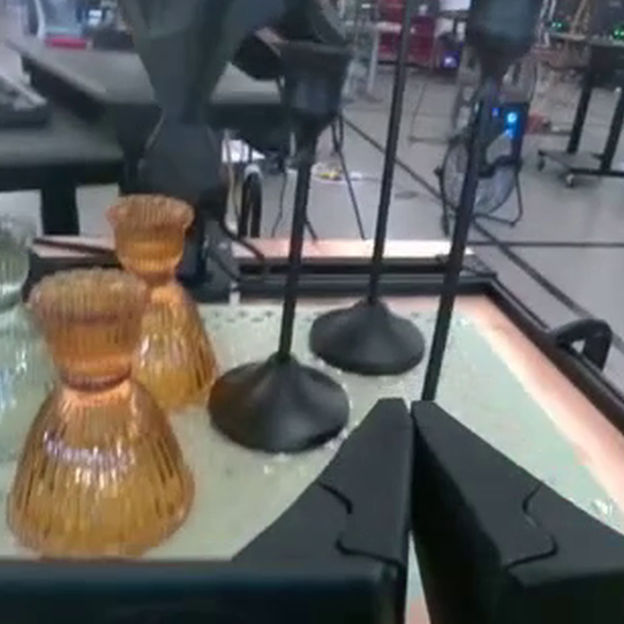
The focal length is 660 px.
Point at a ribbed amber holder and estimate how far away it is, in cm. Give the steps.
Pixel: (175, 368)
Edges: (147, 195), (182, 408)
Apparent span = sqrt((182 - 147)^2 + (408 - 195)^2) = 216 px
Real span ≈ 10.2 cm
Depth = focal length * real span / apparent span = 660 * 10.2 / 216 = 31.2 cm
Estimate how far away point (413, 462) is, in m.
0.084
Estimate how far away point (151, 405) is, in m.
0.247
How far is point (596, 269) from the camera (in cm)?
356.0
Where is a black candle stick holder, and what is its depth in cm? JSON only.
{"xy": [505, 29], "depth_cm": 20.2}
